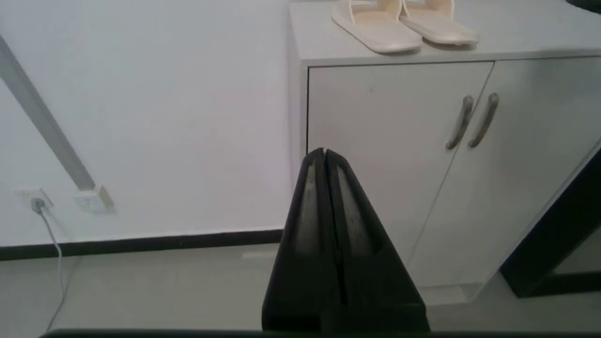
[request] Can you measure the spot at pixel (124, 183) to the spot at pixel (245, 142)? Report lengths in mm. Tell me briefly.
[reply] Roughly 328 millimeters in a straight line.
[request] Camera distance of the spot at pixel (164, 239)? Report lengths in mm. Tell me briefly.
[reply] Somewhere near 893 millimeters.
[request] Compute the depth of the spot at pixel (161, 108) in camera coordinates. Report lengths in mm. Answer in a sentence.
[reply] It's about 637 millimeters away.
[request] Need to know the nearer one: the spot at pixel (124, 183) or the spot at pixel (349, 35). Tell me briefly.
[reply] The spot at pixel (349, 35), it seems.
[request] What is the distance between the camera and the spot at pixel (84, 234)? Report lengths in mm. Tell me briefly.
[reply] Maybe 860 millimeters.
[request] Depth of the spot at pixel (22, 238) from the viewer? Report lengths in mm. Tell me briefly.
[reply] Maybe 849 millimeters.
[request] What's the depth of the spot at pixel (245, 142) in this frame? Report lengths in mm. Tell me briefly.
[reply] Looks like 705 millimeters.
